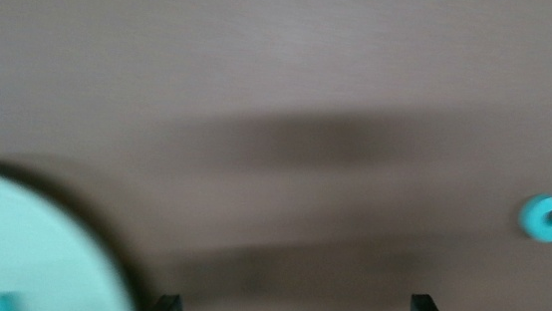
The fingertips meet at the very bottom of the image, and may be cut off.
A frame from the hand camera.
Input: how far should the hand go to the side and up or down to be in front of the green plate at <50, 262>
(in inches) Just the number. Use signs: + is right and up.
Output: [-5.4, 0.1]
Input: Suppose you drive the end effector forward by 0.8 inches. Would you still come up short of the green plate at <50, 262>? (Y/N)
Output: Y
